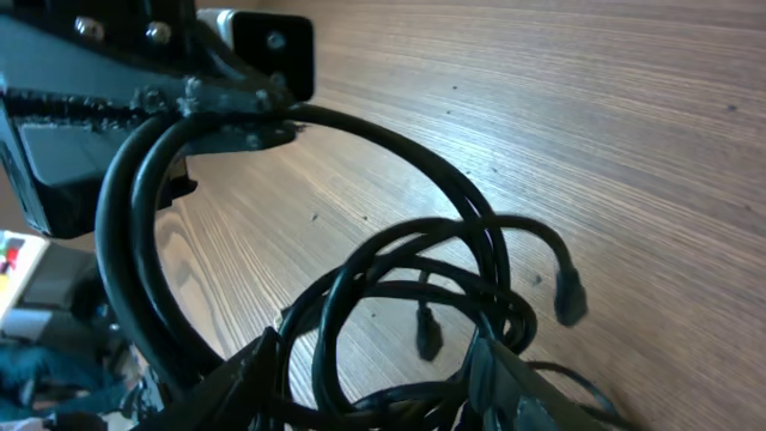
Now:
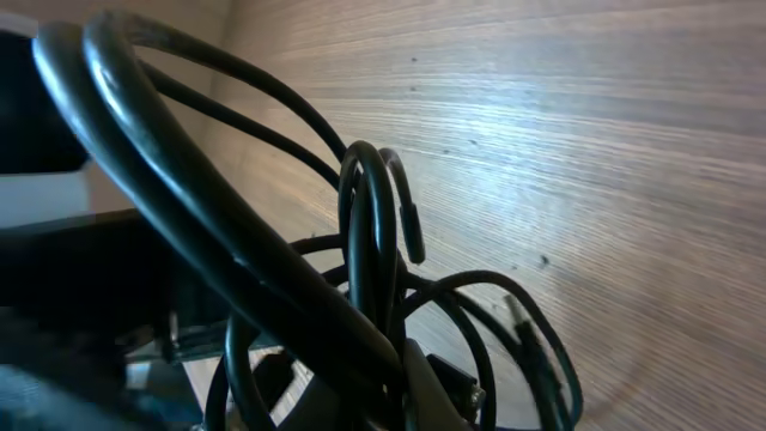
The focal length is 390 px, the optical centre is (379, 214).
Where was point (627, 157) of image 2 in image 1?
[621, 212]
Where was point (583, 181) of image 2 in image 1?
[582, 222]
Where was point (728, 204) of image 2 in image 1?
[687, 262]
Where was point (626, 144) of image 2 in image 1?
[622, 202]
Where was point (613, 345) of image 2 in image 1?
[580, 353]
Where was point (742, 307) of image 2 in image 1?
[682, 338]
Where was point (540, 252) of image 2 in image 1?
[536, 272]
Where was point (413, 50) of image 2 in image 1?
[455, 80]
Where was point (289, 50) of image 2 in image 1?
[327, 43]
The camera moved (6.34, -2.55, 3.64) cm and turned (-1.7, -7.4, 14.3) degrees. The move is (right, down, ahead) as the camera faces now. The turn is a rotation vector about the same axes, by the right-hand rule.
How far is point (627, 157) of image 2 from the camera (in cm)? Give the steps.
In image 1: (621, 212)
Lens distortion: small
Without the rotation = (621, 212) rotated by (1.7, 7.4, -14.3) degrees = (687, 127)
Shift in x = 687 − 627 = 60 px
Pixels from centre = 687 − 379 = 308 px
Depth = (focal length × move right − pixels from centre × move ahead) ÷ shift = (390 × 6.34 − 308 × 3.64) ÷ 60 = (2472.6 − 1121.12) ÷ 60 = 1351.48 ÷ 60 = 22.5 cm
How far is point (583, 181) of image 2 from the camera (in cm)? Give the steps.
In image 1: (582, 222)
Lens distortion: small
Without the rotation = (582, 222) rotated by (1.7, 7.4, -14.3) degrees = (645, 150)
Shift in x = 645 − 583 = 62 px
Pixels from centre = 645 − 379 = 266 px
Depth = (focal length × move right − pixels from centre × move ahead) ÷ shift = (390 × 6.34 − 266 × 3.64) ÷ 62 = (2472.6 − 968.24) ÷ 62 = 1504.36 ÷ 62 = 24.3 cm
